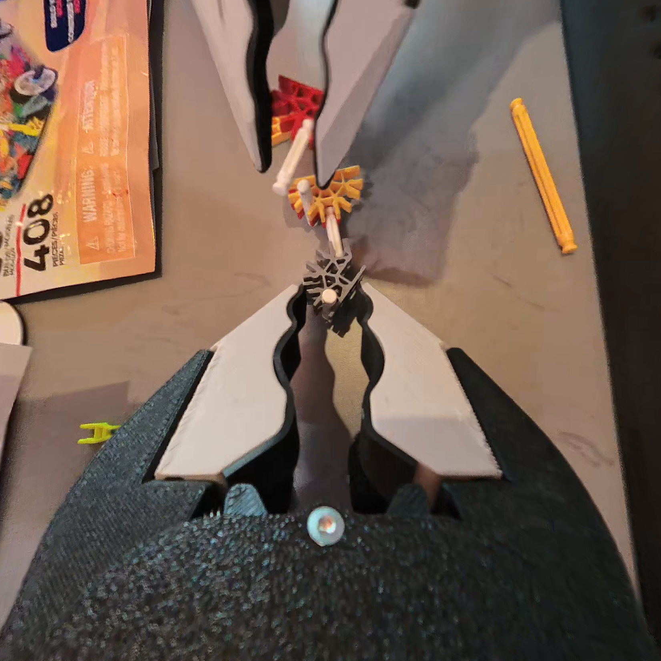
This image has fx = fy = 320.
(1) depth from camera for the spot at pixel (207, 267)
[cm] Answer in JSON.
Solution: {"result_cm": 18.0}
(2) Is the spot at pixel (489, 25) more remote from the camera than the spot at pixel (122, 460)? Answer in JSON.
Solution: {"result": true}
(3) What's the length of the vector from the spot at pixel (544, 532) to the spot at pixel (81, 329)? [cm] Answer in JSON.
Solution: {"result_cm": 22.2}
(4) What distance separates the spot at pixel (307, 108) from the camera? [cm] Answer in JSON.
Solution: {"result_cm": 12.5}
